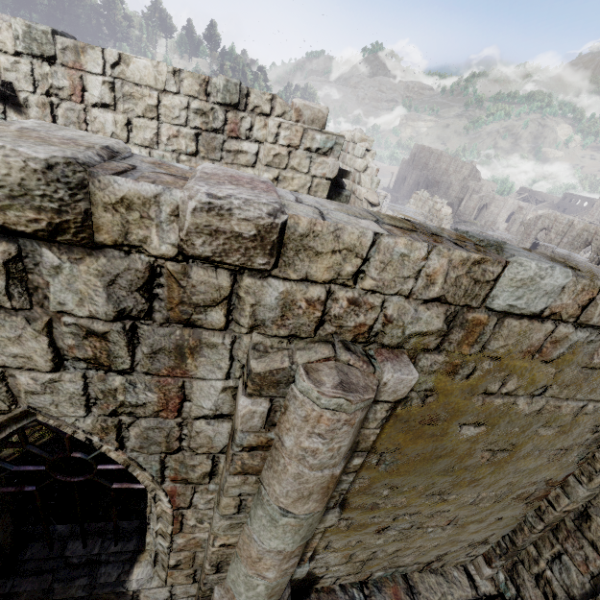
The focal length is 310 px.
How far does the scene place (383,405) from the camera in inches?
101

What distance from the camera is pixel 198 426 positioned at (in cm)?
264

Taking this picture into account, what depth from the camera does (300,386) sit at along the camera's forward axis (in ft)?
6.98

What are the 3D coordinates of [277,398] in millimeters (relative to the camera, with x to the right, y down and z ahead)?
(-166, 742, 2308)

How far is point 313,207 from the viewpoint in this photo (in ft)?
7.04

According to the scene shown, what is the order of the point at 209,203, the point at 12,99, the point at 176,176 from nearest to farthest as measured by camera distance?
the point at 209,203 → the point at 176,176 → the point at 12,99

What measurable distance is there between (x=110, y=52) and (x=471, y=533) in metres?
9.28

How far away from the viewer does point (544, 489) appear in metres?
4.82

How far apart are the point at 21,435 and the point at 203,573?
2.61 meters

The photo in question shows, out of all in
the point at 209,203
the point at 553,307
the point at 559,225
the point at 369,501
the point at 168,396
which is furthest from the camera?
the point at 559,225

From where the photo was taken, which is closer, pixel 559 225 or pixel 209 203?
pixel 209 203

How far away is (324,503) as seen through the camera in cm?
264

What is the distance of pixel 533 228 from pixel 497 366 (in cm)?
5449

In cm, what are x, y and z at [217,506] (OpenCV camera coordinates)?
(-81, 203, 302)

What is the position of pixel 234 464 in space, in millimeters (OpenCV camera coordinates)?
(-558, 1402, 2624)

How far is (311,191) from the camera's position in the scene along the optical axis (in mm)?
5659

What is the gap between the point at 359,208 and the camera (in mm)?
2612

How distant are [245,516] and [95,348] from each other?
226 centimetres

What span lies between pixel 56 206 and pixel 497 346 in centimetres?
341

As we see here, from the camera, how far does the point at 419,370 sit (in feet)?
9.11

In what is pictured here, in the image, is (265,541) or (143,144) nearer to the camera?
(265,541)

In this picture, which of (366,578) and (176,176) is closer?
(176,176)

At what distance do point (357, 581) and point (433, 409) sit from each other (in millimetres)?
4476
